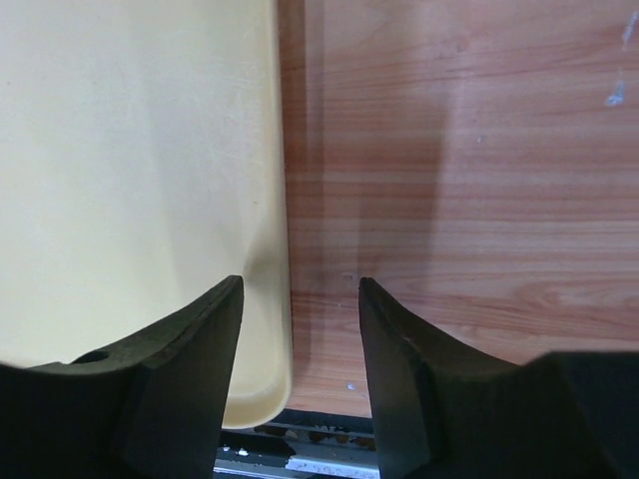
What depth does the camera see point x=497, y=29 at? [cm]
11.1 centimeters
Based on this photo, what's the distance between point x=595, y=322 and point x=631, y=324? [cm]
1.2 centimeters
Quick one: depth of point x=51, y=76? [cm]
13.3 centimeters
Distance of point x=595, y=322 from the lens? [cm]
14.6 centimeters
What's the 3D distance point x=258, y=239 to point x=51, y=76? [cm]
9.1 centimeters
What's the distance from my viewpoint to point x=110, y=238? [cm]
15.8 centimeters
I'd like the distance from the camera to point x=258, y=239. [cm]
14.8 centimeters
